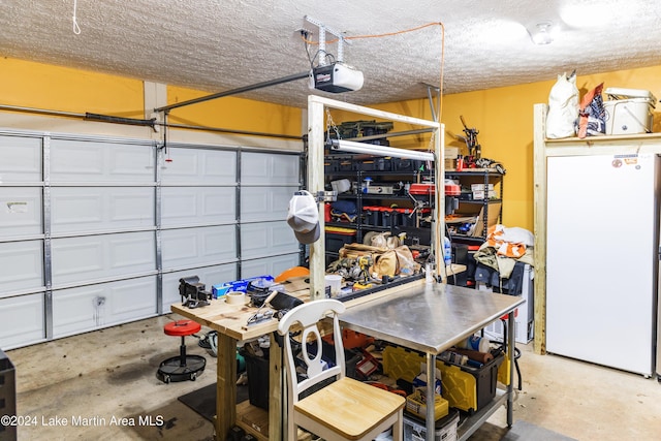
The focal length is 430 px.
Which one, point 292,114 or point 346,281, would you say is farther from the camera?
point 292,114

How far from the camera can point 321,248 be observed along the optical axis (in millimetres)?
2373

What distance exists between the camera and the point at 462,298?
2.77m

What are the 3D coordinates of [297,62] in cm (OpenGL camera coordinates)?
(-30, 147, -398)

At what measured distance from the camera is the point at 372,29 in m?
3.09

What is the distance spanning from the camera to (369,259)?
313 cm

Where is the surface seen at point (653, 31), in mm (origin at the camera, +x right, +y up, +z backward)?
(2310, 1353, -3070)

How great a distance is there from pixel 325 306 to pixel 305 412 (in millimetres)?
502

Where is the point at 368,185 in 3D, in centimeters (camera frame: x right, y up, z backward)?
(49, 45, -554)

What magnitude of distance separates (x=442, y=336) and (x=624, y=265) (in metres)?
2.37

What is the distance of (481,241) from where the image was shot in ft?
15.3

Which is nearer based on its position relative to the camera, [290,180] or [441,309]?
[441,309]

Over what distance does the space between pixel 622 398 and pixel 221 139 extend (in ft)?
16.1

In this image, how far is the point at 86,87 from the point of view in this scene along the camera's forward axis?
14.6 feet

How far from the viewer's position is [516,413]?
2.96 meters

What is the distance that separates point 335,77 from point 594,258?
2.70 metres

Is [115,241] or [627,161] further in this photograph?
[115,241]

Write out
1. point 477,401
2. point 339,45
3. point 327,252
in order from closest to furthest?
point 477,401 < point 339,45 < point 327,252

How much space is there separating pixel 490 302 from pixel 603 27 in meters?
2.10

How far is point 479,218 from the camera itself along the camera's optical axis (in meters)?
4.70

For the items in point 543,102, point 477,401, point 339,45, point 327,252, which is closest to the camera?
point 477,401

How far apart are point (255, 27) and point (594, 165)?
2.95 meters

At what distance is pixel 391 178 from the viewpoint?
5.86m
